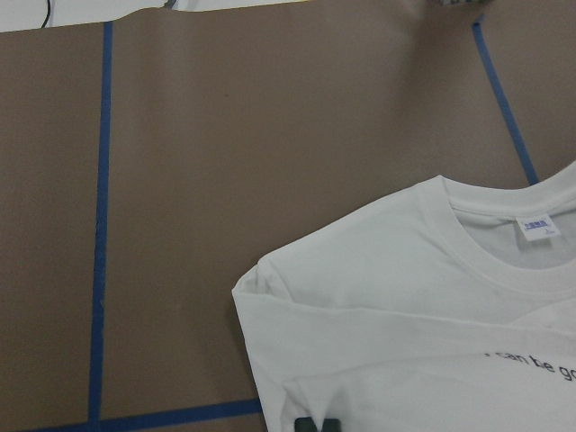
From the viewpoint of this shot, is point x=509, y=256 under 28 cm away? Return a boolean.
false
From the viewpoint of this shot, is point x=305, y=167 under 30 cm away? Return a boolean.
false
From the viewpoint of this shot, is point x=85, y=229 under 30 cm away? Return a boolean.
false
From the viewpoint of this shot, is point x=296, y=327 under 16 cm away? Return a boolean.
false
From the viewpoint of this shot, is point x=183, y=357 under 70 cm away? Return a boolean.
true
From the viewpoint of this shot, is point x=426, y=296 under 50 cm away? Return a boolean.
true
